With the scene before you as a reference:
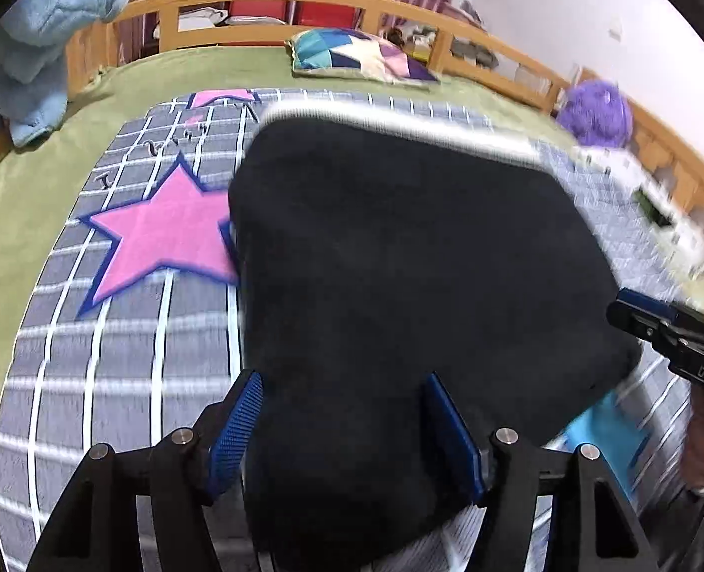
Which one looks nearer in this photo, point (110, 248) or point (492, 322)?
point (492, 322)

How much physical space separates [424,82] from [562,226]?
64.0 cm

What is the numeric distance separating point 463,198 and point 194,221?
0.659ft

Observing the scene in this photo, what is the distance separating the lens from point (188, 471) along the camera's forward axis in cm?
5.8

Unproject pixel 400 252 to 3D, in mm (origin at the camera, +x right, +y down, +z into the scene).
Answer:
(26, -18, 165)

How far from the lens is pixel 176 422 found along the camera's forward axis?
0.12 m

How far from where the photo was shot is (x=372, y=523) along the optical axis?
0.09m

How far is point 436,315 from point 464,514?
103 mm

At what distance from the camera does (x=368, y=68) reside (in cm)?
59.4

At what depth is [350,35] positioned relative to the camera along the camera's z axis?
610 mm

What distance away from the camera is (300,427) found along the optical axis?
0.10 metres

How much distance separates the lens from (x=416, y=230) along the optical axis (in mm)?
177

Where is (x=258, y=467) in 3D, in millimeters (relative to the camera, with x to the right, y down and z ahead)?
(-34, 67, 96)

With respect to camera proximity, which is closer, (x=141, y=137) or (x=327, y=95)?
(x=141, y=137)

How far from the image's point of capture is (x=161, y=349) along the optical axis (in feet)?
0.47

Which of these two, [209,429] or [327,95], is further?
[327,95]

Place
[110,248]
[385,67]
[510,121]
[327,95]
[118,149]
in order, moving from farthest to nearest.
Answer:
1. [510,121]
2. [385,67]
3. [327,95]
4. [118,149]
5. [110,248]

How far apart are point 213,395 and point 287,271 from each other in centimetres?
7.2

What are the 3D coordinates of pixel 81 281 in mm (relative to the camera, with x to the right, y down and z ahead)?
(-189, -6, 154)

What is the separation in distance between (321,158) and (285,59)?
2.332 ft

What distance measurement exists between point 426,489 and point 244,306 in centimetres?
12.0

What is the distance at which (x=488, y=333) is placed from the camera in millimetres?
149

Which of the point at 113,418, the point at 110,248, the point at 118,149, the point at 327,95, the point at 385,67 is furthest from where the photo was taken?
the point at 385,67
